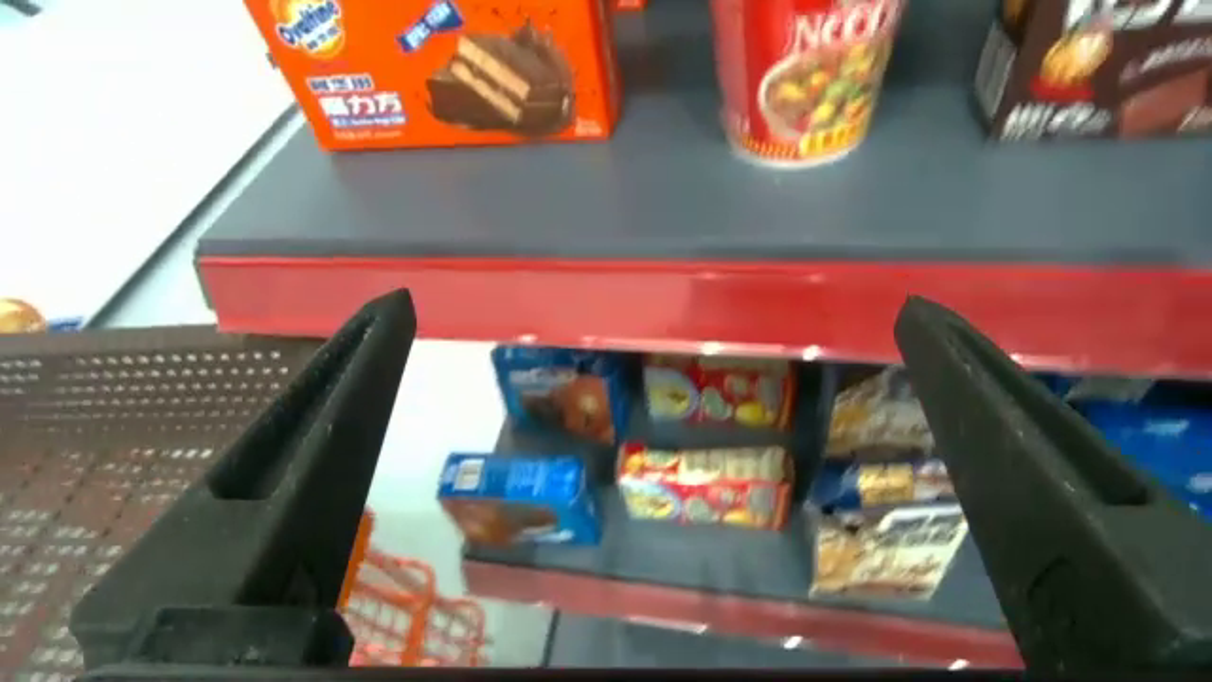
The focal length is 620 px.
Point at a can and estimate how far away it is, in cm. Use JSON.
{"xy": [802, 48], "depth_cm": 23.9}
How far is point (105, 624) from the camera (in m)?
0.063
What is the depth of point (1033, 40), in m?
0.244
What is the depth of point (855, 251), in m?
0.248
